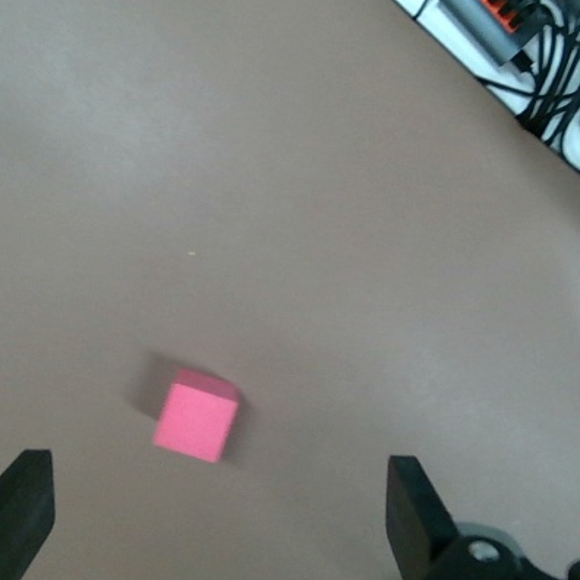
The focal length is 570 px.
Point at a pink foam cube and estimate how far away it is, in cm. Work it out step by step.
Location: (201, 404)
Edge pixels: (185, 453), (210, 376)
Size in pixels = √((210 - 185)² + (453 - 376)²) = 81 px
Real size ≈ 7.4 cm
Depth = focal length · real size / size in pixels = 570 · 7.4 / 81 = 52.1 cm
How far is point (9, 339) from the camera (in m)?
0.558
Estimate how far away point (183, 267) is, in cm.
56.1
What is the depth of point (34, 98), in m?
0.549
